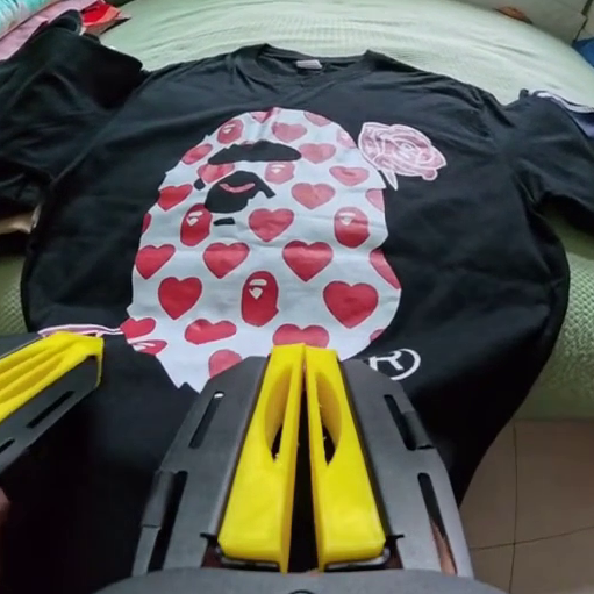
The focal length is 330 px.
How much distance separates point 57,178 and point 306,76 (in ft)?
1.182

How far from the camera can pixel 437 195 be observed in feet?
0.998

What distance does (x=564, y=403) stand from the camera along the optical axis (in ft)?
0.853

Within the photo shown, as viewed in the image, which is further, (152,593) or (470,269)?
(470,269)

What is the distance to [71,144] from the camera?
0.342m

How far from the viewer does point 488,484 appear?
0.569 metres

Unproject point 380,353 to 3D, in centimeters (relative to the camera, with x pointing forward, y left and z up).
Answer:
(23.0, -6.1, -4.0)

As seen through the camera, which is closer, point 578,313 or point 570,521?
point 578,313

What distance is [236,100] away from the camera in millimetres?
409

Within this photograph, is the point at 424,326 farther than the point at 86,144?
No

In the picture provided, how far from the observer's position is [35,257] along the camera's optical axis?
311 mm

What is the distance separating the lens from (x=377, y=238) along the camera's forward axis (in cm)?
27.7

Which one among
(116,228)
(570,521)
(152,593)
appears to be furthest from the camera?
(570,521)

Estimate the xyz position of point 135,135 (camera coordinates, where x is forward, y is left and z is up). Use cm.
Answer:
(37.7, 20.7, 21.6)

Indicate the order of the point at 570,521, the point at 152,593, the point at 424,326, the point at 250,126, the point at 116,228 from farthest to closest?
the point at 570,521
the point at 250,126
the point at 116,228
the point at 424,326
the point at 152,593

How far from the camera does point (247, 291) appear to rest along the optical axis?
0.873ft

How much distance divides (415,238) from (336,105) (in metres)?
0.238

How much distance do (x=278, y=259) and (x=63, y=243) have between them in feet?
0.814

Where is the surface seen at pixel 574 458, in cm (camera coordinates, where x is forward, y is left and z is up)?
(57.9, -72.7, -38.1)

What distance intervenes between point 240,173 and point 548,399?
0.392 m

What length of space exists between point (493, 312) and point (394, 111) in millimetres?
294

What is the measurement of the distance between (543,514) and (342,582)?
88.4 centimetres

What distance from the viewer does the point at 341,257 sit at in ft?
0.885
